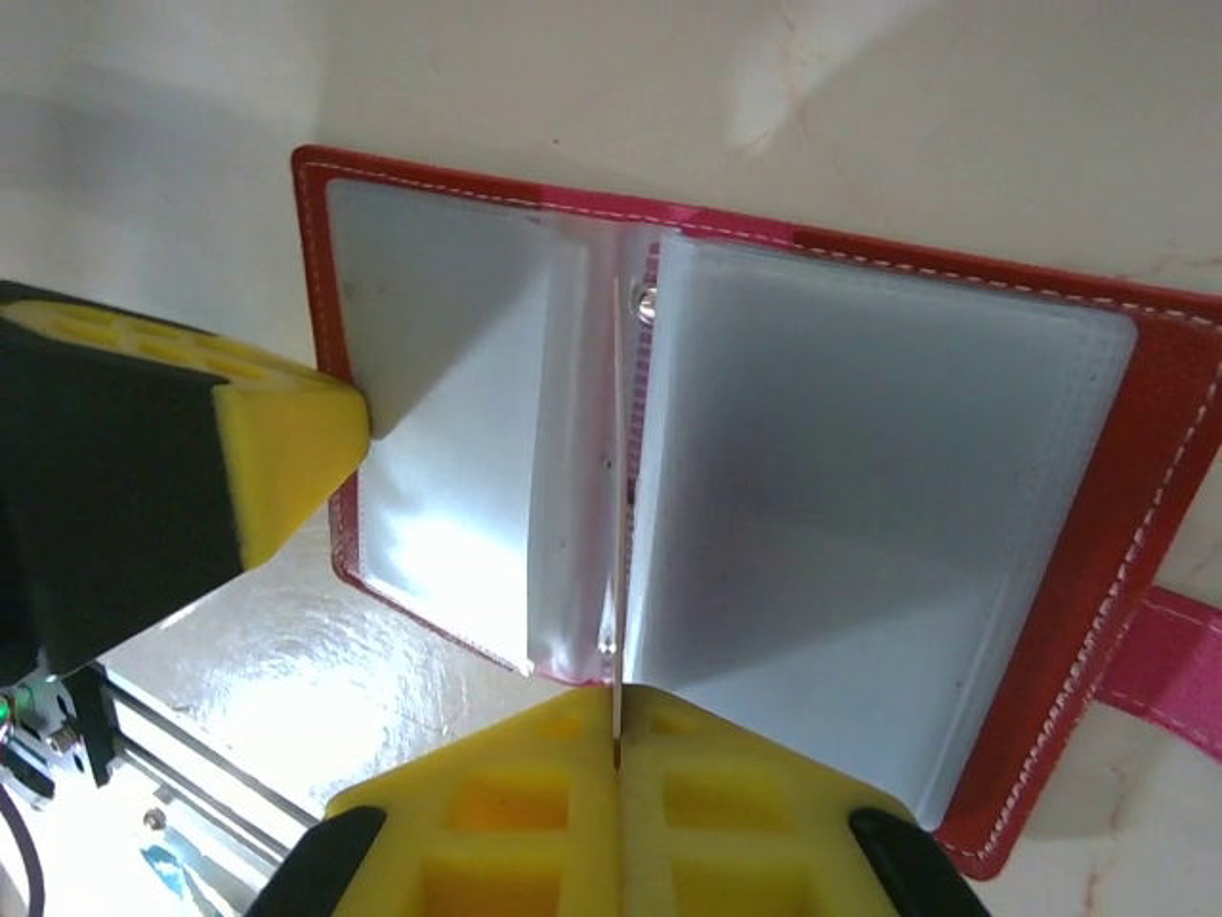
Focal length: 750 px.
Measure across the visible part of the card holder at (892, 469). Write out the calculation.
Real size ≈ 13.8 cm
Opposite edges: (367, 459), (1138, 595)
Apparent size = √((1138 − 367)² + (595 − 459)²) = 783 px
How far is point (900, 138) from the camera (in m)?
0.10
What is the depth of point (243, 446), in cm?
12.8
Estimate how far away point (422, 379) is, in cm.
14.5
